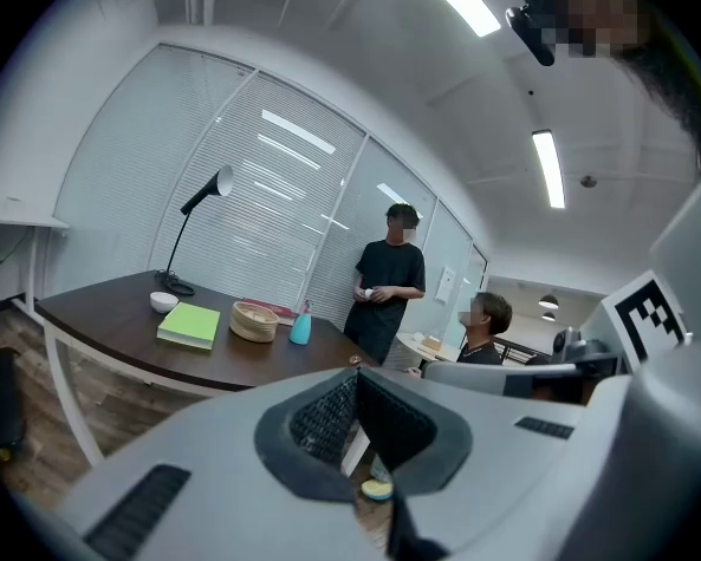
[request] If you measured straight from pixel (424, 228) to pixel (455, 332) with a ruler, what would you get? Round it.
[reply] 1.8 m.
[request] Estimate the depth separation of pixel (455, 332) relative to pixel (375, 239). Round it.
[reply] 1.1 m.
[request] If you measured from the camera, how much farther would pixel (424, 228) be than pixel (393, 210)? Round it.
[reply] 0.6 m.
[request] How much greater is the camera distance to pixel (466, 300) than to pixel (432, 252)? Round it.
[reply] 0.7 m.
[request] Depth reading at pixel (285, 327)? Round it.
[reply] 0.8 m.
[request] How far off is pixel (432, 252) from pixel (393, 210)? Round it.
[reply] 1.0 m.
